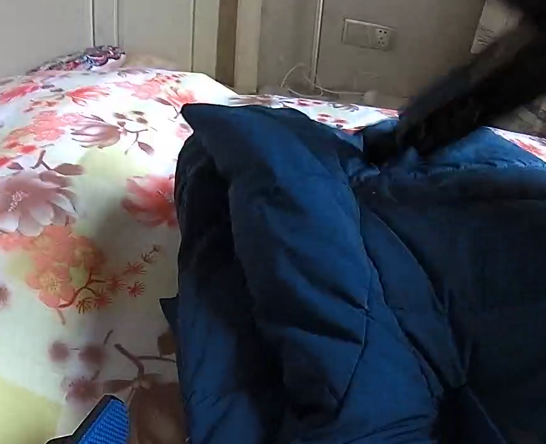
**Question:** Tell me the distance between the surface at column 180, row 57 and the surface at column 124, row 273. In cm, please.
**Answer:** 104

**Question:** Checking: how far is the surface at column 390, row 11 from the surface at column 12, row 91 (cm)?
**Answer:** 109

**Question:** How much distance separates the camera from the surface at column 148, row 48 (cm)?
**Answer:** 107

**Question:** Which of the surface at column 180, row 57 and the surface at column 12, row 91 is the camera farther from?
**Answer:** surface at column 180, row 57

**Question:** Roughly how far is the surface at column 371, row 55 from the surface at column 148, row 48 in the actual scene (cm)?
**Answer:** 69

